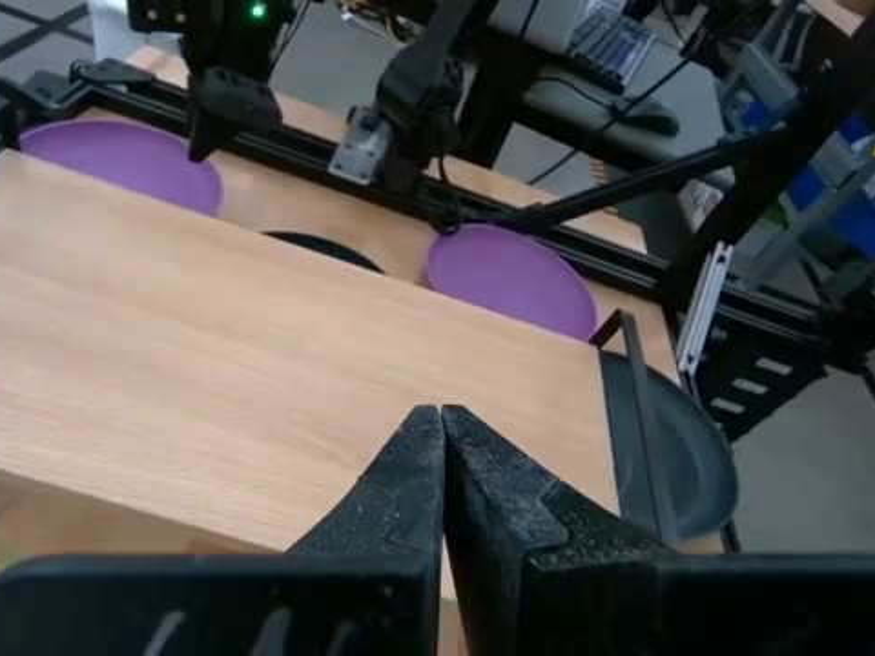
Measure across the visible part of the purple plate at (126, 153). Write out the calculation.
Real size ≈ 17.8 cm
Opposite edges: (43, 126), (221, 185)
Size in the image = √((221 - 43)² + (185 - 126)²) = 188 px
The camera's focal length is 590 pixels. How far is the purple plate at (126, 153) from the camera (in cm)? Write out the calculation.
Depth = focal length × real size / size in the image = 590 × 17.8 / 188 = 55.9 cm
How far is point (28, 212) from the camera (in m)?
0.333
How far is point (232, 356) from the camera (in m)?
0.307
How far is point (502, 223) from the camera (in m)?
0.706
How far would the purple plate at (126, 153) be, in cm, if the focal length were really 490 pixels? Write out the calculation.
Depth = focal length × real size / size in the image = 490 × 17.8 / 188 = 46.4 cm
